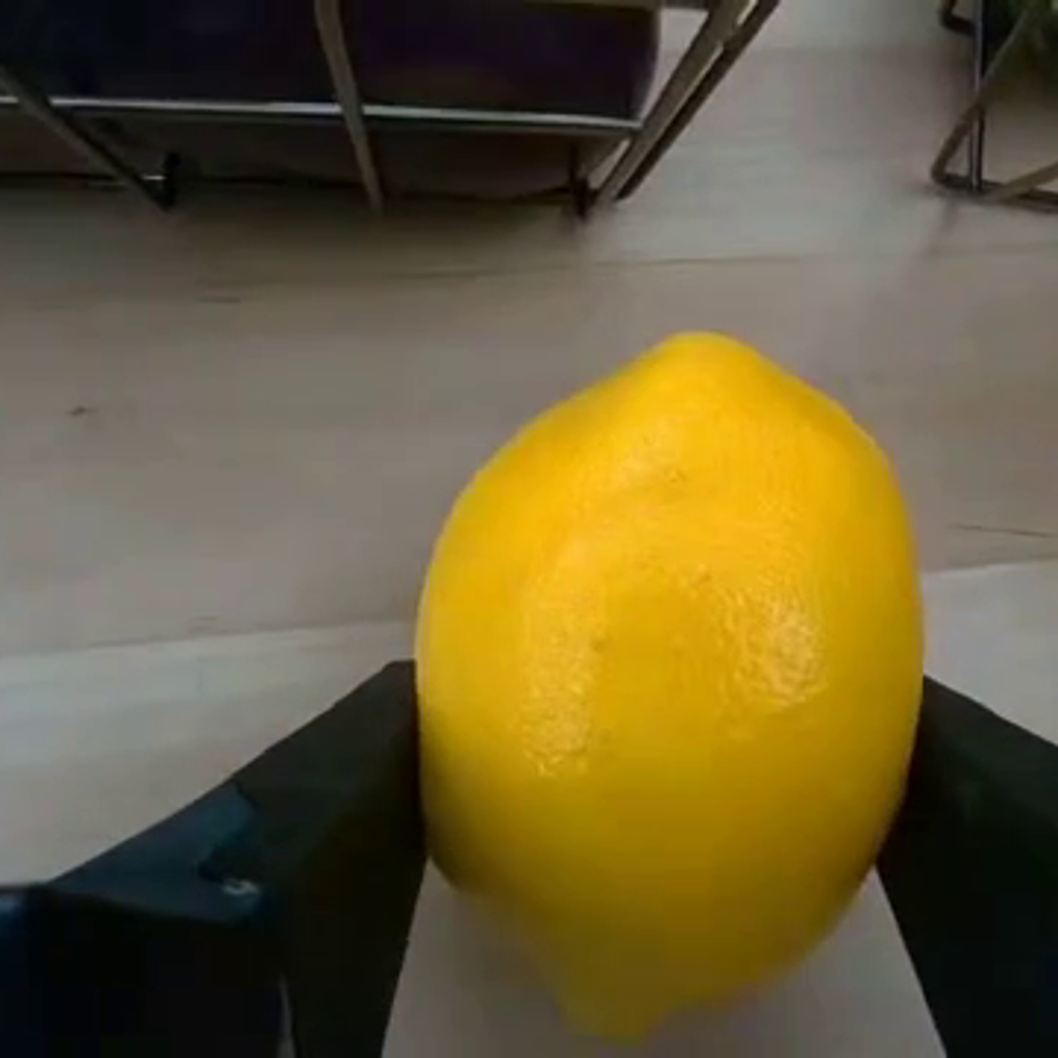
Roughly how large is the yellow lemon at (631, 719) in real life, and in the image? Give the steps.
Real size: about 5.5 cm
Edge pixels: (453, 877), (896, 486)
Size in the image = sqrt((896 - 453)^2 + (877 - 486)^2) = 591 px
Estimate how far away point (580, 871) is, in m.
0.08
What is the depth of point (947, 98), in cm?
14.5
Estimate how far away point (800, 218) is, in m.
0.14
